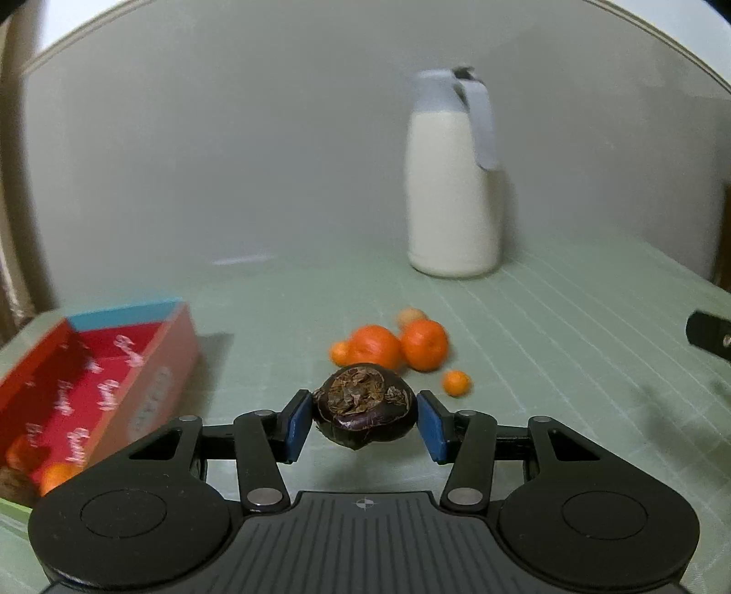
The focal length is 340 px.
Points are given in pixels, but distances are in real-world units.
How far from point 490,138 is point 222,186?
1.297ft

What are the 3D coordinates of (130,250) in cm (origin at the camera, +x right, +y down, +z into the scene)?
(-41.9, -11.6, 50.2)

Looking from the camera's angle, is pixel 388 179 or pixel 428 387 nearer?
pixel 428 387

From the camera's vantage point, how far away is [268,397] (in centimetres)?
25.5

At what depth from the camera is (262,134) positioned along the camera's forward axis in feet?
1.480

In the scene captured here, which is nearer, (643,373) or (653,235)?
(643,373)

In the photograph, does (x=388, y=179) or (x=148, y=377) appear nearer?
(x=148, y=377)

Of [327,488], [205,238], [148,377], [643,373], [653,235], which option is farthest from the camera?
[653,235]

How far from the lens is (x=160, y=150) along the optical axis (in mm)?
437

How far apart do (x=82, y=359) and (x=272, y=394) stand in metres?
0.252

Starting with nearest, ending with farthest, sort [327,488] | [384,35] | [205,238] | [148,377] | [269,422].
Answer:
1. [269,422]
2. [327,488]
3. [148,377]
4. [384,35]
5. [205,238]

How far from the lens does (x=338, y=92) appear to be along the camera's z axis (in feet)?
1.420

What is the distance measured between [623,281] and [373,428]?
468 mm

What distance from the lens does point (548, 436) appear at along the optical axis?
0.269 feet

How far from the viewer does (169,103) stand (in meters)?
0.405

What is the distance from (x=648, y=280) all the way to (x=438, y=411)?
1.659ft

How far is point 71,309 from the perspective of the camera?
17.91 inches

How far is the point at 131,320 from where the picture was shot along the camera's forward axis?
0.293m

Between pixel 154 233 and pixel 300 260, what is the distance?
0.267 m

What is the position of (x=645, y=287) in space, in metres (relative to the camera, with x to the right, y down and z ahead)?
(0.408, -0.041, 0.371)

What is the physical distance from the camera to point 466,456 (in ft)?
0.255

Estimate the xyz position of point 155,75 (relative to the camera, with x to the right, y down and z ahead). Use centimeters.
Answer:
(-34.3, -39.5, 37.7)

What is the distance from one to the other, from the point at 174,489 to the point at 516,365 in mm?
268
